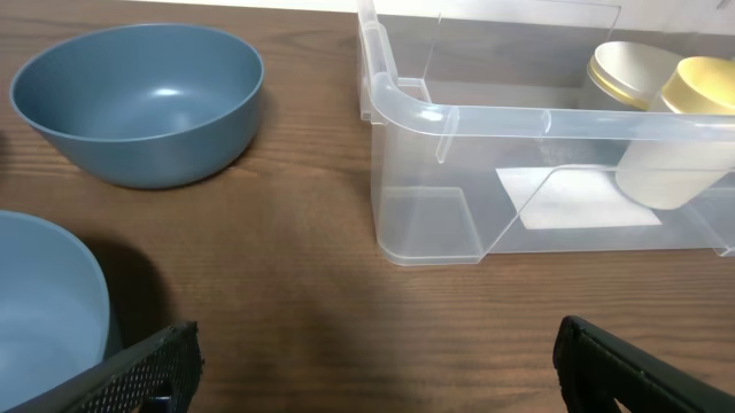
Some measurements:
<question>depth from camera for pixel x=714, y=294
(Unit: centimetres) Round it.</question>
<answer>around 27 centimetres</answer>
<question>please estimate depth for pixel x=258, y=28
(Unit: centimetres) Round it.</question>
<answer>around 48 centimetres</answer>
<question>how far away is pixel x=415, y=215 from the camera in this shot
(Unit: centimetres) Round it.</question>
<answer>around 21 centimetres</answer>
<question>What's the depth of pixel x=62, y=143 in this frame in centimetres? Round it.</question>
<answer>around 23 centimetres</answer>
